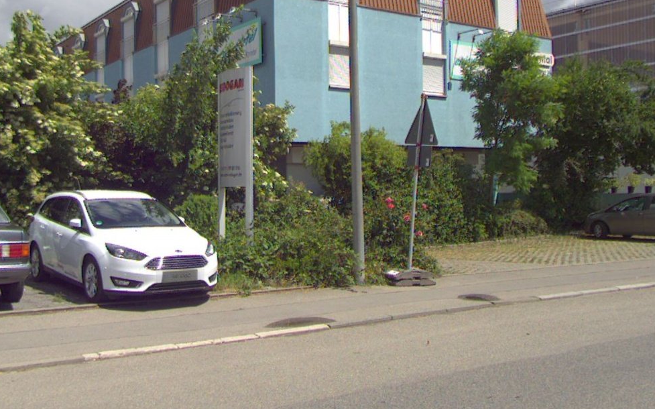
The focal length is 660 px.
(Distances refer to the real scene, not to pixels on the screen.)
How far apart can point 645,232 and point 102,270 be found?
21.2m

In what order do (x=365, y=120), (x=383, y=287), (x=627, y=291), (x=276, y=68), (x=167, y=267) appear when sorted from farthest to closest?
(x=365, y=120), (x=276, y=68), (x=627, y=291), (x=383, y=287), (x=167, y=267)

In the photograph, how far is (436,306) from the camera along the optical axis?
9161 mm

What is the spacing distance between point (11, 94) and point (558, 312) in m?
10.7

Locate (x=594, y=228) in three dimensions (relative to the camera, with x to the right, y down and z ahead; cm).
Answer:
(887, 76, 2450)

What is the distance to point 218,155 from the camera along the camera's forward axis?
11.8 m

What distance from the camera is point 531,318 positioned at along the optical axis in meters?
8.44

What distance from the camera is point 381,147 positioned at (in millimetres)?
20204

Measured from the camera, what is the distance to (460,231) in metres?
23.1

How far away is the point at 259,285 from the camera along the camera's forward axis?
32.0 ft

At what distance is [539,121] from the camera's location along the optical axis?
2606 centimetres

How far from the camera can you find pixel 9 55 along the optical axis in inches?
512

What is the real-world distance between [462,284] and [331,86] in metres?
13.9

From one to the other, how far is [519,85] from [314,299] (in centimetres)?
1552

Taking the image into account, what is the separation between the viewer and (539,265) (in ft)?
44.8

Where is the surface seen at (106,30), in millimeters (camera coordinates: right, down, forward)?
(-11655, -8862, 33214)

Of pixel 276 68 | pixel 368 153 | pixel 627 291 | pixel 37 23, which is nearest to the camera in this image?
pixel 627 291

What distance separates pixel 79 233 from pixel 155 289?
1298mm

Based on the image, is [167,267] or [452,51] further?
[452,51]

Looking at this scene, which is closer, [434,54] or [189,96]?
[189,96]

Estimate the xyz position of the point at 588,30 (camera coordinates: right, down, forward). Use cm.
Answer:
(1506, -993, 4189)

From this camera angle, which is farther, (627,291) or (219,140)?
(219,140)

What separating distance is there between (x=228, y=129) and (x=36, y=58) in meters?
5.08
